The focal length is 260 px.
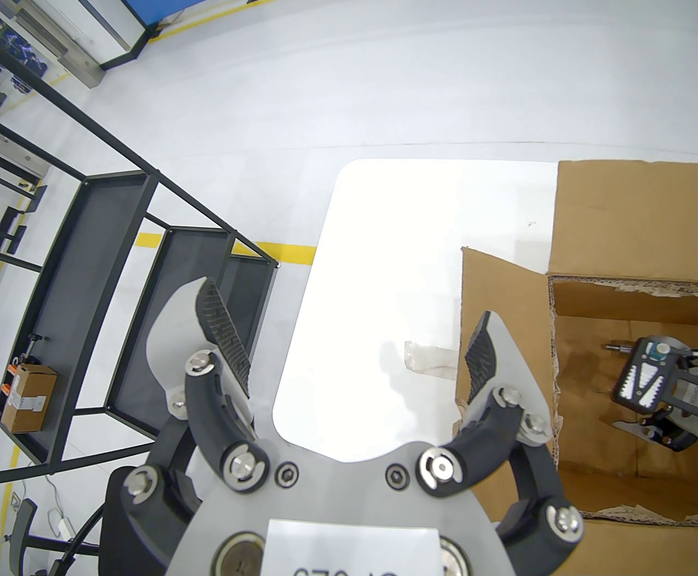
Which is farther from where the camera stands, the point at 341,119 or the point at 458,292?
the point at 341,119

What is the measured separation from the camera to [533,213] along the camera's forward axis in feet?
1.474

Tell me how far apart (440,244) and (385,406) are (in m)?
0.300

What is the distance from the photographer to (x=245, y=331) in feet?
3.728

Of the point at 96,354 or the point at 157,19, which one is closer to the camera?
the point at 96,354

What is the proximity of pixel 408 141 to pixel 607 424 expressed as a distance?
4.389ft

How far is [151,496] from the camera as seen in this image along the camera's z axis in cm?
6.1

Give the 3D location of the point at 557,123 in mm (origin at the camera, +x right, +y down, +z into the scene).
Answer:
(986, -764, 1095)

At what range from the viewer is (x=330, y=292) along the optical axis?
51.0 centimetres

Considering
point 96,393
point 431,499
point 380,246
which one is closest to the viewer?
point 431,499

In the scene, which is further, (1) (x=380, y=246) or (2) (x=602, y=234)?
(1) (x=380, y=246)

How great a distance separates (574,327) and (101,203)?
3.844 ft

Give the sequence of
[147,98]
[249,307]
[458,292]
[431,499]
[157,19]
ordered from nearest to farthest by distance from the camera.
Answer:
[431,499], [458,292], [249,307], [147,98], [157,19]

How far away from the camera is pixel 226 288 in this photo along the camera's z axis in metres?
1.231

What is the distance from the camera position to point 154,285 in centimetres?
104.0

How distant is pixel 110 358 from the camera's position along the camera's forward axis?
1.441 metres

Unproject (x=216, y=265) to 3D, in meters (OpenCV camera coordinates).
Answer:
(-0.458, -0.103, 0.972)

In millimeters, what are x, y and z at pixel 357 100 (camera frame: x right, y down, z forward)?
(108, -1093, 1450)

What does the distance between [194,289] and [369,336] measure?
1.266 feet

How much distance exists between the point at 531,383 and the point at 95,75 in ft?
14.130

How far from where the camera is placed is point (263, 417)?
3.628 feet

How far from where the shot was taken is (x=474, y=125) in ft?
3.957

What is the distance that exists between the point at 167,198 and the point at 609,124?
7.852 ft
